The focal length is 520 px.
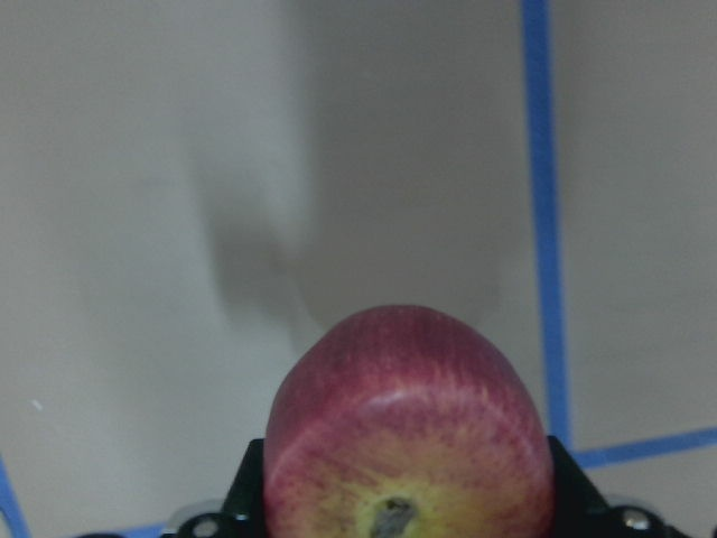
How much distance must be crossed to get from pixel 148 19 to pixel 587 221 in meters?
0.176

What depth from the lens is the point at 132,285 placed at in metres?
0.200

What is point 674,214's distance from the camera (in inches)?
8.08

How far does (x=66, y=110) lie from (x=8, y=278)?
0.068m

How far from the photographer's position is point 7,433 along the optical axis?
0.213m

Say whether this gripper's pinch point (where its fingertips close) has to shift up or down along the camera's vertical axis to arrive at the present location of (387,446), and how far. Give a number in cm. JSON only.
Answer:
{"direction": "up", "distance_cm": 2.2}

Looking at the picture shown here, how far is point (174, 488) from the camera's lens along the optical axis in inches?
8.82

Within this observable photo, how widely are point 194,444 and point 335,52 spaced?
6.55 inches

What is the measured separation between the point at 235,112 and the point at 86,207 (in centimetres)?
6.6

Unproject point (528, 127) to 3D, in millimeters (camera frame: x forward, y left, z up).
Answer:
(193, -62, 53)

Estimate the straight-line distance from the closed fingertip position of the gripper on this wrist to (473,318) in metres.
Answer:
0.072

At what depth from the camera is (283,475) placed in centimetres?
11.0

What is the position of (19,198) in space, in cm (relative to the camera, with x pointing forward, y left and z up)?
(18.9, 12.5, 2.6)

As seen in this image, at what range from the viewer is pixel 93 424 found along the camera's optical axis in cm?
21.4

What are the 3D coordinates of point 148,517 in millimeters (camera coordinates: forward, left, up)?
(227, 93, -108)

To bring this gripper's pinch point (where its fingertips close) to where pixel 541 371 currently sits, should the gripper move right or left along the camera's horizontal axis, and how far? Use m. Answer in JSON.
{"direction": "right", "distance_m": 0.064}

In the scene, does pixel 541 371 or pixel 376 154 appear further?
pixel 541 371

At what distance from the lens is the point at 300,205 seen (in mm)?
196

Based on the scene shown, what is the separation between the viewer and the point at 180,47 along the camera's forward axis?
179mm

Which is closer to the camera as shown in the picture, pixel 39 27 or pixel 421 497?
pixel 421 497

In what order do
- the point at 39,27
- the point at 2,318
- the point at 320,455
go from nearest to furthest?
the point at 320,455, the point at 39,27, the point at 2,318

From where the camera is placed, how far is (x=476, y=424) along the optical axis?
10.7cm

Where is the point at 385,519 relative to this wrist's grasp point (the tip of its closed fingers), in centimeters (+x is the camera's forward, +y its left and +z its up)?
(-5.0, 0.7, 0.5)

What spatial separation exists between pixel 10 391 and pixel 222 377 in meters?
0.085

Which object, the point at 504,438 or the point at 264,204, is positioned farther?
the point at 264,204

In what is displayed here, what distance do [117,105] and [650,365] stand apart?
23.5cm

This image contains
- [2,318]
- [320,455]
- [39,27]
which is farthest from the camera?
[2,318]
